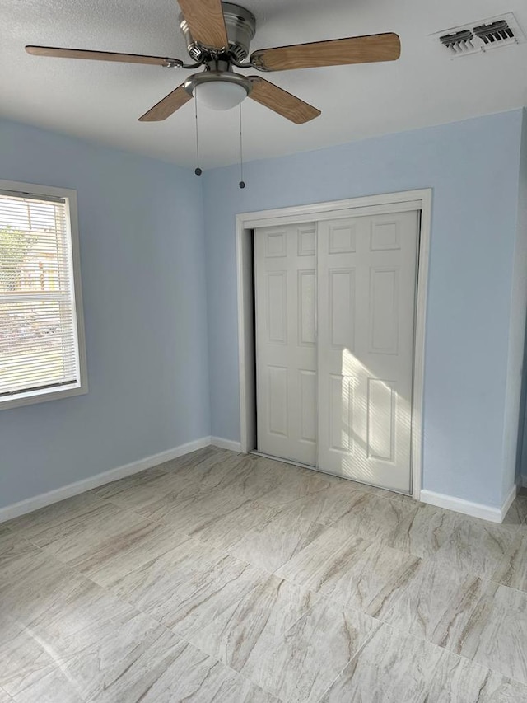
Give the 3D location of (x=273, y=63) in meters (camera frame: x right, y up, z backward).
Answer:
(0.04, 1.03, -1.73)

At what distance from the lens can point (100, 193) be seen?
344 centimetres

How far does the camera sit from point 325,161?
3.50m

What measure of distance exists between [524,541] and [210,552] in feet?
5.91

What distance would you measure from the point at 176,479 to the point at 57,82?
106 inches

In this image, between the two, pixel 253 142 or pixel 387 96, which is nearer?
pixel 387 96

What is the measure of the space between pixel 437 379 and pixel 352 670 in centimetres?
181

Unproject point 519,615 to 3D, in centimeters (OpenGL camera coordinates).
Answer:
(115, -119, -220)

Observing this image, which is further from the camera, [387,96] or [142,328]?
[142,328]

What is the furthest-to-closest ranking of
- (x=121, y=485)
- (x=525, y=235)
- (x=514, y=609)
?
1. (x=121, y=485)
2. (x=525, y=235)
3. (x=514, y=609)

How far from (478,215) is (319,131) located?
3.69 ft

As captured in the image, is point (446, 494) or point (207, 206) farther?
point (207, 206)

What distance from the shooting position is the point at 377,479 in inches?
140

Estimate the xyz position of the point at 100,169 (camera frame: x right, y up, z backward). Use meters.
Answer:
(-1.15, 1.28, -3.43)

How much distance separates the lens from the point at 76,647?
2.03 m

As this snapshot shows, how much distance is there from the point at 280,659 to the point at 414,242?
2.50 metres

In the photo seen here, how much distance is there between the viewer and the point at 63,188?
3.21 metres

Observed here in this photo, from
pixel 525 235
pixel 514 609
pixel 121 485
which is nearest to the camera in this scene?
pixel 514 609

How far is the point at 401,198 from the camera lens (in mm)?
3162

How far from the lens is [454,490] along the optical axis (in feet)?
10.4

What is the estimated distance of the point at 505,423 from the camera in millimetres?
2951

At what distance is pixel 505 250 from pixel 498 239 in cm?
8

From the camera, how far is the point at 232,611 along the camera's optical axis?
2.25 metres
